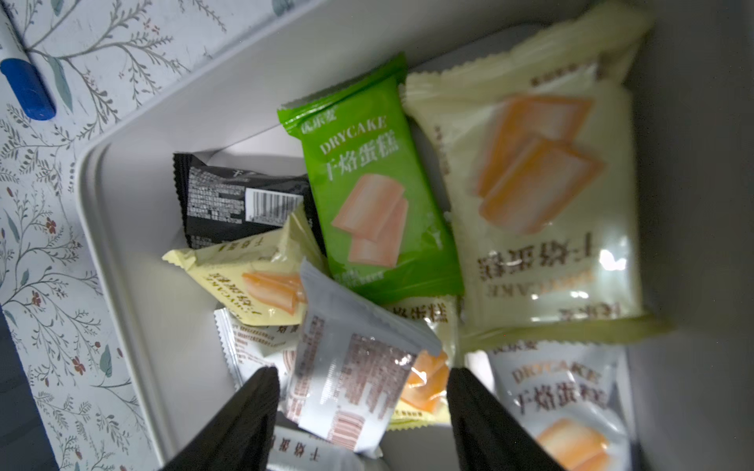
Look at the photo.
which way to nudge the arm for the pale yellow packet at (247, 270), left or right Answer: left
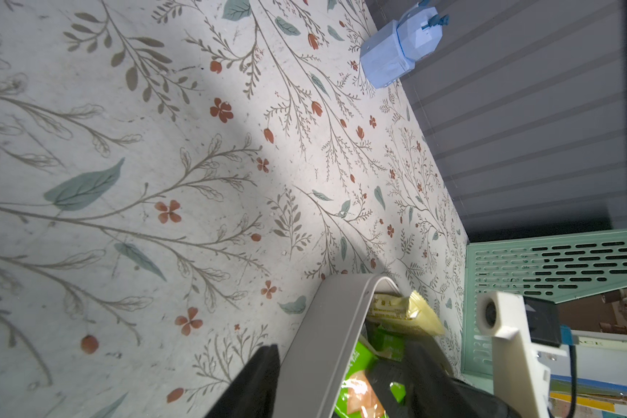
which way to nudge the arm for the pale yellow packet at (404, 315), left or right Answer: right
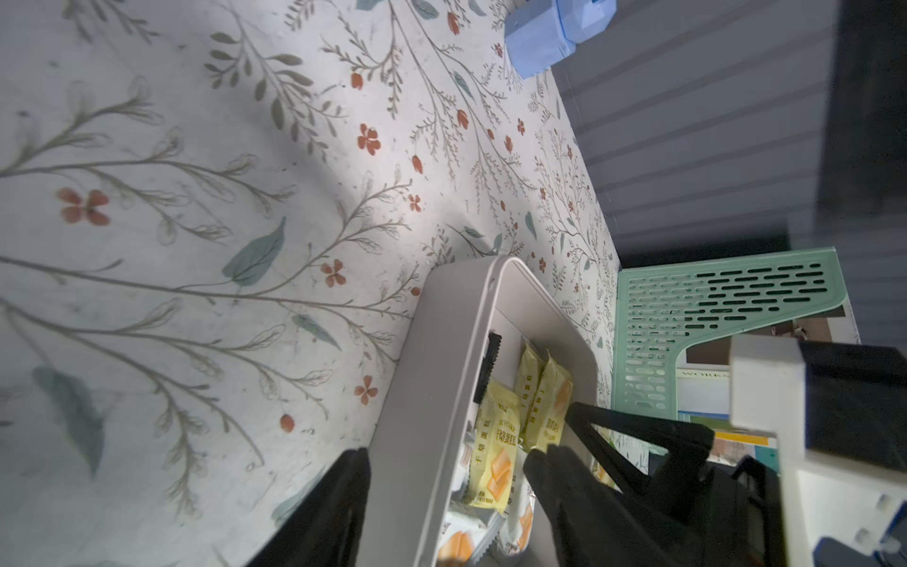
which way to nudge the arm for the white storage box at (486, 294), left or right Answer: right
